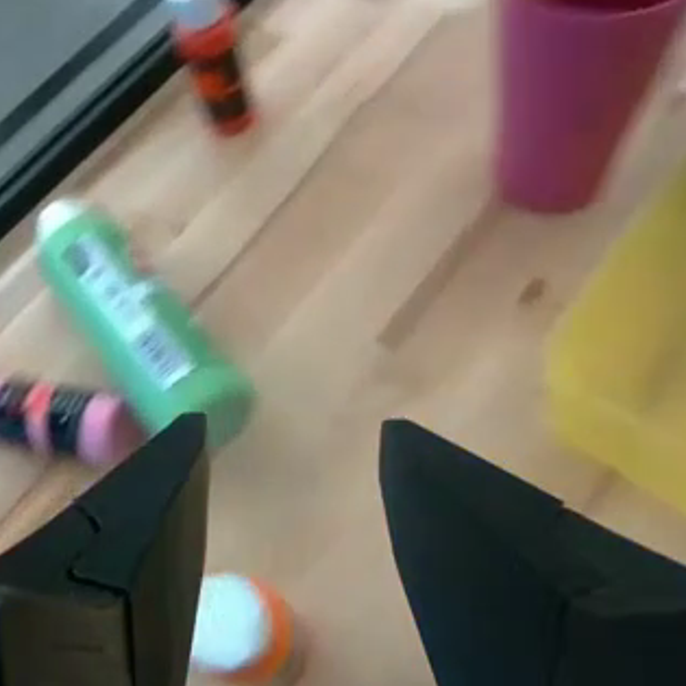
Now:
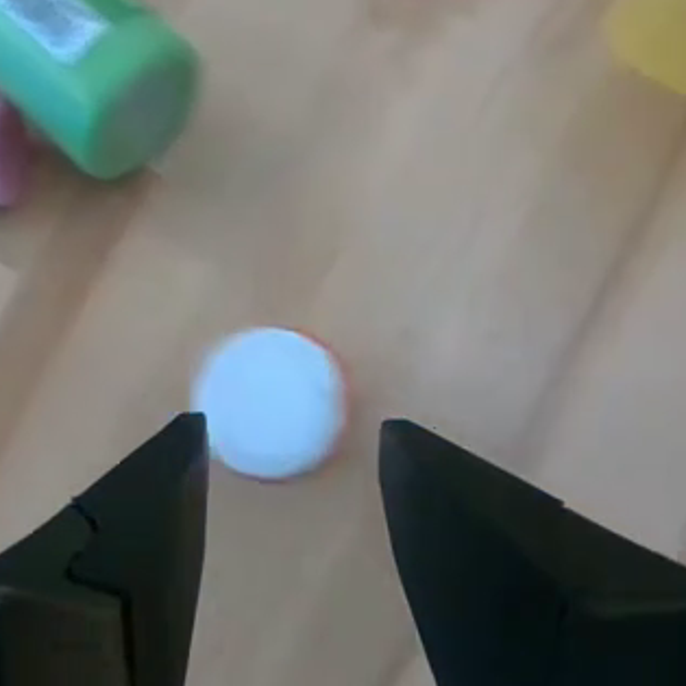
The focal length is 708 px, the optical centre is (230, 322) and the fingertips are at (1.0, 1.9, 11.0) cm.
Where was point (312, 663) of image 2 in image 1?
out of view
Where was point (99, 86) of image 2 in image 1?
[183, 402]
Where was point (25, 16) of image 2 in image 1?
[146, 357]
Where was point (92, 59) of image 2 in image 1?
[181, 386]
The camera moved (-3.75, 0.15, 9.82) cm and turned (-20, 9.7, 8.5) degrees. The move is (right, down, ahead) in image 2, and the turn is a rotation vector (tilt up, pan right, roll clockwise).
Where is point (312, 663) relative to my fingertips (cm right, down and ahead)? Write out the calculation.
In image 1: out of view, so can't triangulate
Depth by eye ≈ 20.9 cm
Right of the camera = (x - centre x) * depth / focal length = (312 - 230) * 20.9 / 708 = 2.4 cm
Down from the camera = (y - centre y) * depth / focal length = (663 - 322) * 20.9 / 708 = 10.1 cm
From the fingertips = (right, down, depth) - fingertips = (2.4, 10.1, 20.9) - (1.0, 1.9, 11.0) = (1.4, 8.2, 9.9) cm
Would closing now pinch that exact spot? no
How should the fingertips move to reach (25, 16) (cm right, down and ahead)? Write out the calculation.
In image 1: (146, 357)
Lens distortion: small
With the camera's turn undone = (146, 357) rotated by (20, -9.7, -8.5) degrees = (1, 123)
Parallax in y = 123 - 16 = 107 px
Pixels from centre = 123 - 322 = -199 px
Depth = (focal length * move down - pixels from centre * move ahead) / parallax = (708 * 0.15 - (-199) * 9.82) / 107 = (106.2 - (-1954.18)) / 107 = 2060.38 / 107 = 19.3 cm
Right of the camera = (x - centre x) * depth / focal length = (25 - 230) * 19.3 / 708 = -5.6 cm
Down from the camera = (y - centre y) * depth / focal length = (16 - 322) * 19.3 / 708 = -8.3 cm
From the fingertips = (right, down, depth) - fingertips = (-5.6, -8.3, 19.3) - (1.0, 1.9, 11.0) = (-6.6, -10.2, 8.3) cm
Would closing now pinch that exact spot? no
